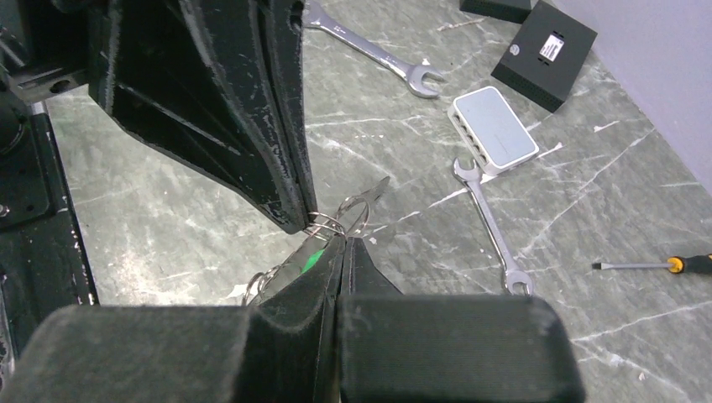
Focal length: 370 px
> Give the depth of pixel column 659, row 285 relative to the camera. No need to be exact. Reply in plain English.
Relative to the camera, pixel column 659, row 285 sits at a depth of 42 cm.
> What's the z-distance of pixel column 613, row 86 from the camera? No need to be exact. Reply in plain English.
The camera sees pixel column 613, row 86 at a depth of 53 cm.
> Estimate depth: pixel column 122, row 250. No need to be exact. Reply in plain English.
The distance between the lens and pixel column 122, row 250 is 34 cm.
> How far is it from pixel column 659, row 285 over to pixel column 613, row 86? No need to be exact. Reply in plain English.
Measured point to point, pixel column 659, row 285 and pixel column 613, row 86 are 29 cm apart.
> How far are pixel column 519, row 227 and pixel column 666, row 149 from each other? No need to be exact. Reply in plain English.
Going straight from pixel column 519, row 227 to pixel column 666, row 149 covers 28 cm.
